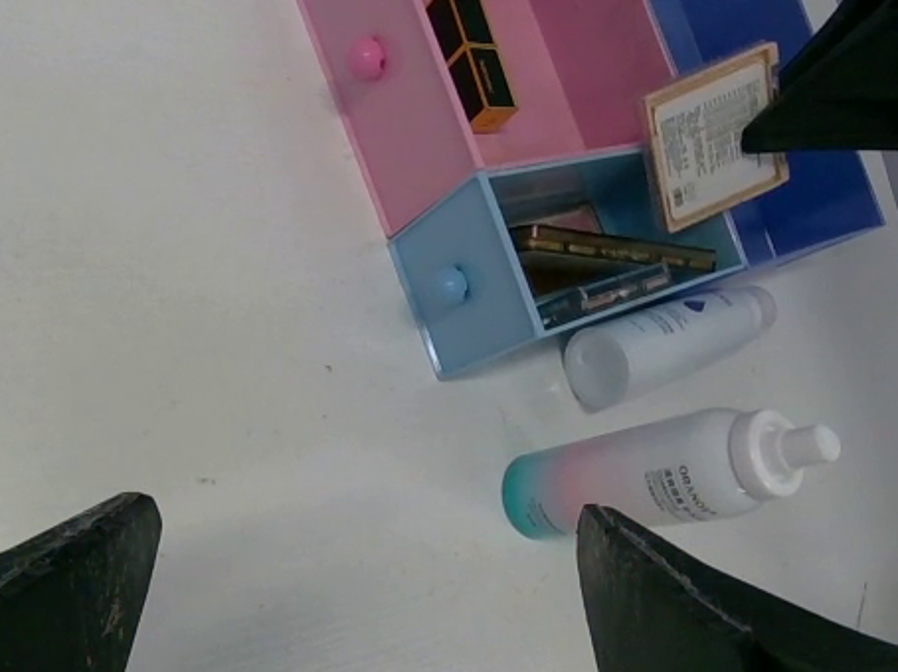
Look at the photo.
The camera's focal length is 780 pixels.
A grasp on the white bottle at pixel (713, 463) requires a jaw opening of about 0.041 metres.
The camera is separated from the white bottle at pixel (713, 463) by 0.289 metres.
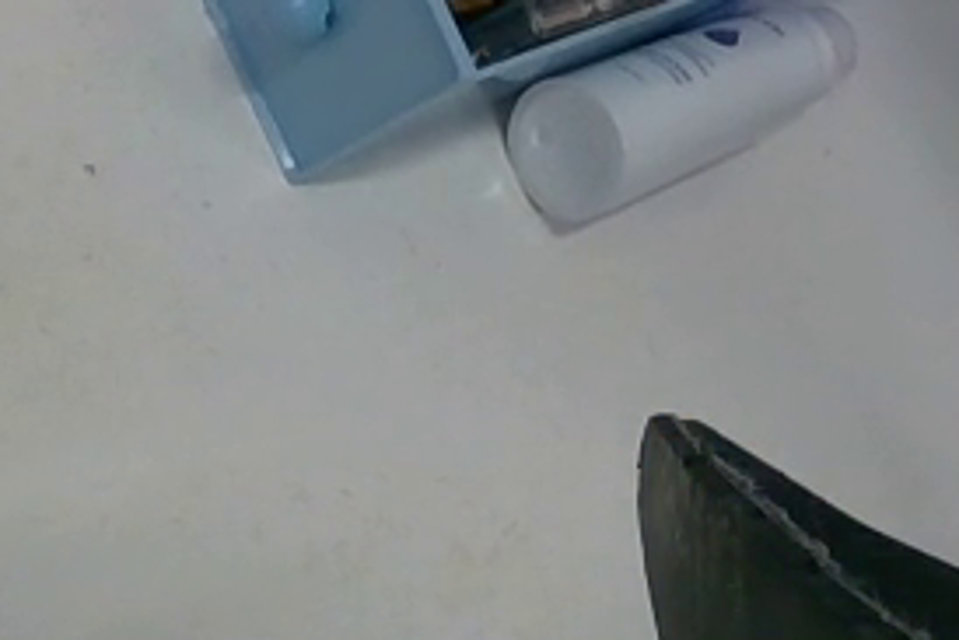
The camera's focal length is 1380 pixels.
The camera is separated from the white bottle at pixel (603, 134) by 0.401 metres.
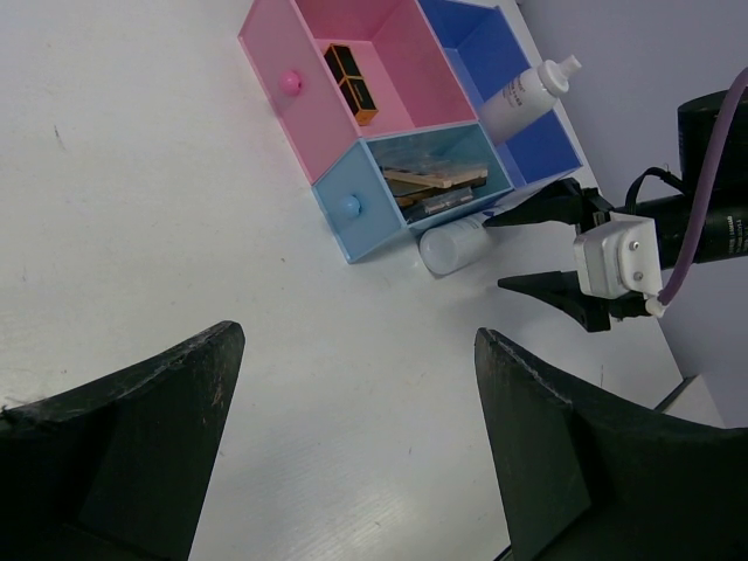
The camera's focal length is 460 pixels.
The camera is separated from the white bottle at pixel (533, 92) by 0.419 metres.
